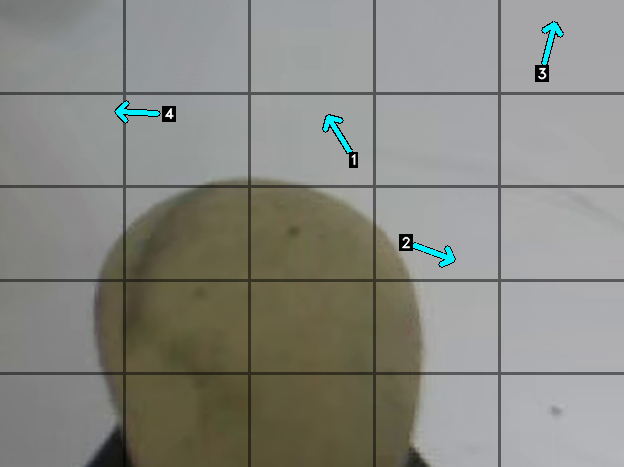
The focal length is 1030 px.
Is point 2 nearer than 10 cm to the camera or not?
no

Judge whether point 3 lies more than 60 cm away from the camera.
no

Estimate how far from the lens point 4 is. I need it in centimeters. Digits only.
32.6

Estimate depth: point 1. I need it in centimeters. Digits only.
33.0

